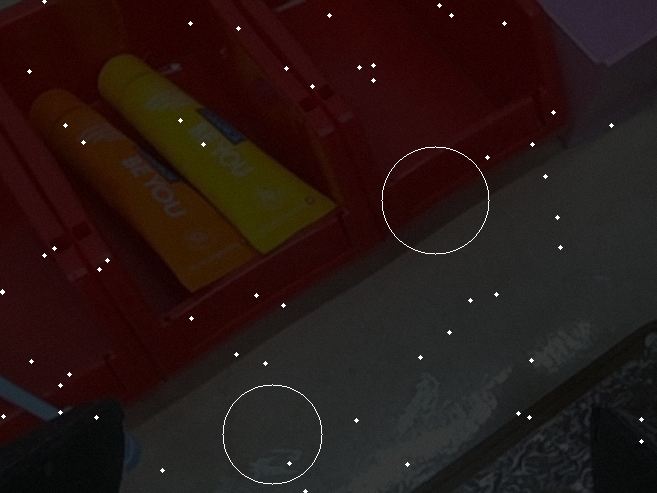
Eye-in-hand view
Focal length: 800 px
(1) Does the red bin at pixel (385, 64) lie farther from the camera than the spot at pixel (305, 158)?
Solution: Yes
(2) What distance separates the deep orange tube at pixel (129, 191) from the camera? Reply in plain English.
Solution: The distance from the camera to the deep orange tube at pixel (129, 191) is 15.2 inches.
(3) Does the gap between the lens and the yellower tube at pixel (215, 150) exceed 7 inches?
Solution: Yes
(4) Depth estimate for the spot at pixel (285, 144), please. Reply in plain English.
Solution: The camera is separated from the spot at pixel (285, 144) by 16.0 inches.
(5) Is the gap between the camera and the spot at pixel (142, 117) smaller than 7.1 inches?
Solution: No
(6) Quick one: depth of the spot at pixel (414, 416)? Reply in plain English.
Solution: From where the picture was taken, the spot at pixel (414, 416) is about 15.0 inches away.
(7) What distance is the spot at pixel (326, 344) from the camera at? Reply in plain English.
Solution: The spot at pixel (326, 344) is at a depth of 15.6 inches.
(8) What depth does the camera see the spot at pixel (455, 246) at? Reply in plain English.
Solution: The spot at pixel (455, 246) sits 16.5 inches from the camera.
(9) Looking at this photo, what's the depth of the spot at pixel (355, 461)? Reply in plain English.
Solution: The distance between the camera and the spot at pixel (355, 461) comes out to 14.7 inches.
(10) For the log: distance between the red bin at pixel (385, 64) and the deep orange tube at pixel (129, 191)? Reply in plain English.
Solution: The distance separating the red bin at pixel (385, 64) and the deep orange tube at pixel (129, 191) is roughly 6.6 inches.
